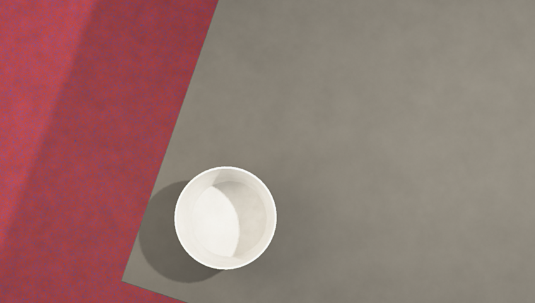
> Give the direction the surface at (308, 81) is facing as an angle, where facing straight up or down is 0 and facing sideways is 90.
0°
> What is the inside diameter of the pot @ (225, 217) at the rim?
19 cm
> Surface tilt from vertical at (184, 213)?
8°
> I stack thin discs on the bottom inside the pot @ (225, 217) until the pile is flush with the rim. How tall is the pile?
11 cm
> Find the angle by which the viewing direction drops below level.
82°
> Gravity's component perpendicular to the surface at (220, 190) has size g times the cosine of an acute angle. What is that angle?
0°
